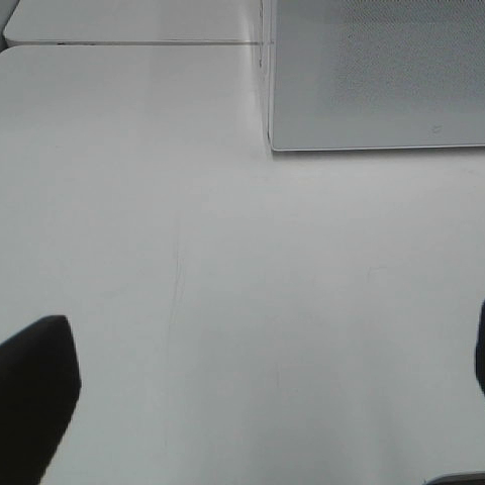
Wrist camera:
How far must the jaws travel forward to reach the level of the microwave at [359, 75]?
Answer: ~37.8 cm
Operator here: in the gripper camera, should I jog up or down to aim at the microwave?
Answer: up
